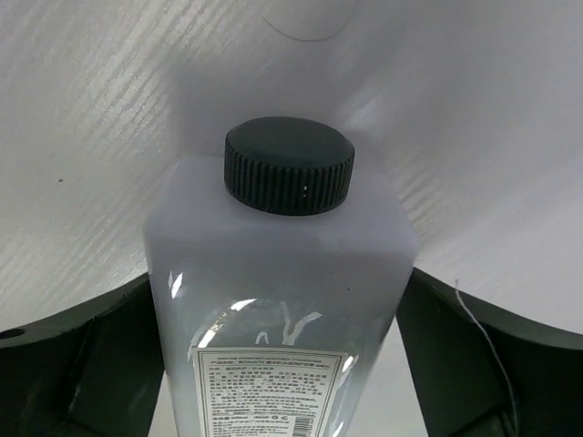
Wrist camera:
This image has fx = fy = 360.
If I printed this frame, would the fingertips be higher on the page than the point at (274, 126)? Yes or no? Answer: No.
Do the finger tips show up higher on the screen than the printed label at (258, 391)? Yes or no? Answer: Yes.
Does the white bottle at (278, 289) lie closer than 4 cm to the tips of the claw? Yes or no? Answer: No.
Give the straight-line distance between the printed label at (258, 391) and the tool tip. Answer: Approx. 5.3 cm.
